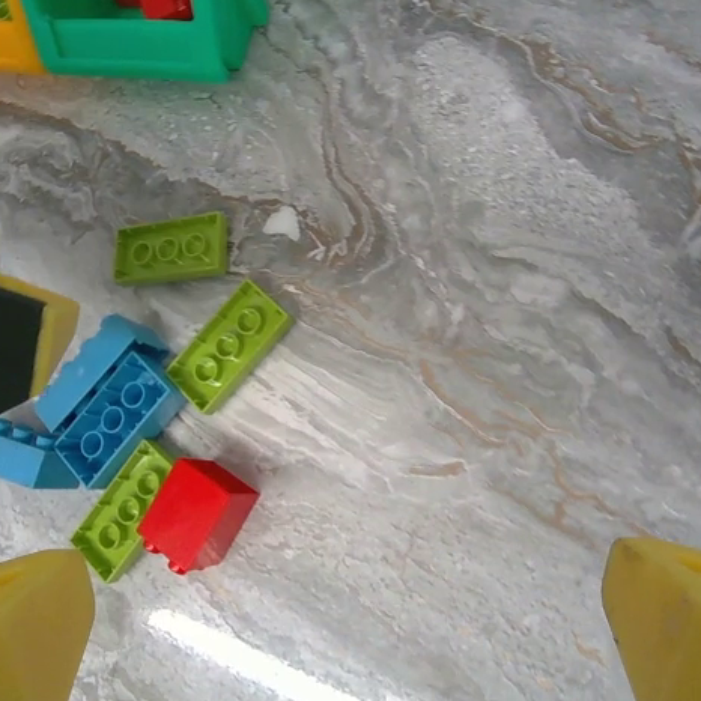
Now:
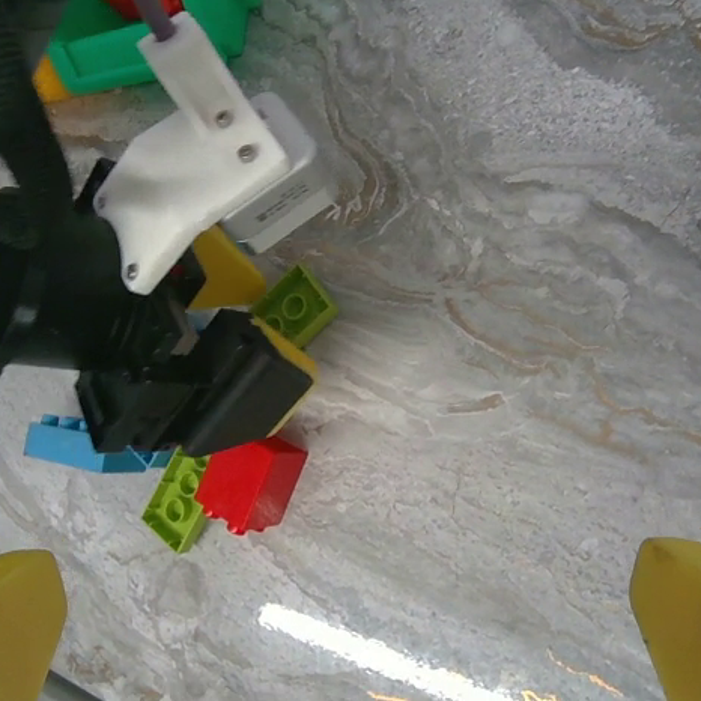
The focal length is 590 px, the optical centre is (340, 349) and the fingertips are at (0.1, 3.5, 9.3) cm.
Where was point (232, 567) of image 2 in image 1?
[163, 602]
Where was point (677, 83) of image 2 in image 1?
[662, 193]
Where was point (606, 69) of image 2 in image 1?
[600, 167]
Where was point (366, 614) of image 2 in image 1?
[301, 666]
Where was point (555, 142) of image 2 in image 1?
[545, 225]
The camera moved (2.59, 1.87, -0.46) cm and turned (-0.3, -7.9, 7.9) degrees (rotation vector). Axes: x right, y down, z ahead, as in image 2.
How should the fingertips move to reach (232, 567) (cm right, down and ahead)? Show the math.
Match in image 1: (163, 602)
Lens distortion: small
Corrected for the turn = (163, 602) rotated by (0.3, 7.9, -7.9) degrees = (283, 607)
Parallax in x = 283 − 232 = 51 px
Pixels from centre = 283 − 340 = -57 px
Depth = (focal length × move right − pixels from centre × move ahead) ÷ parallax = (590 × 2.59 − (-57) × (-0.46)) ÷ 51 = (1528.1 − 26.22) ÷ 51 = 1501.88 ÷ 51 = 29.4 cm
Right of the camera = (x − centre x) × depth ÷ focal length = (232 − 340) × 29.4 ÷ 590 = -5.4 cm
Down from the camera = (y − centre y) × depth ÷ focal length = (567 − 349) × 29.4 ÷ 590 = 10.9 cm
Offset = (right, down, depth) − fingertips = (-5.4, 10.9, 29.4) − (0.1, 3.5, 9.3) = (-5.5, 7.4, 20.1) cm
Is that point where the fingertips would close? no
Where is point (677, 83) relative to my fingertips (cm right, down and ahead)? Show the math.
Match in image 1: (662, 193)
Lens distortion: small
Corrected for the turn = (662, 193) rotated by (0.3, 7.9, -7.9) degrees = (749, 123)
Parallax in x = 749 − 677 = 72 px
Pixels from centre = 749 − 340 = 409 px
Depth = (focal length × move right − pixels from centre × move ahead) ÷ parallax = (590 × 2.59 − 409 × (-0.46)) ÷ 72 = (1528.1 − (-188.14)) ÷ 72 = 1716.24 ÷ 72 = 23.8 cm
Right of the camera ≈ 13.8 cm
Down from the camera ≈ -10.9 cm
Offset = (right, down, depth) − fingertips = (13.8, -10.9, 23.8) − (0.1, 3.5, 9.3) = (13.7, -14.4, 14.5) cm
Is that point where the fingertips would close? no
